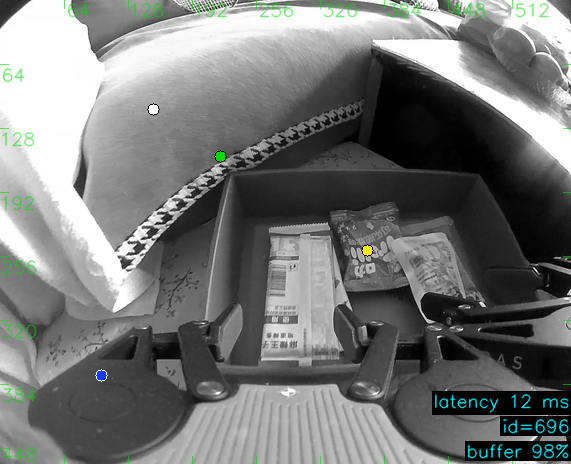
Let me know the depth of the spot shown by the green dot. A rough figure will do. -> 23 cm
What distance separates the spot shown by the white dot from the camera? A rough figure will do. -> 18 cm
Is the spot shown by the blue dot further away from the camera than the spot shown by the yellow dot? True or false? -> False
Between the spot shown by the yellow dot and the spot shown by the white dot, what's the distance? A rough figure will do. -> 23 cm
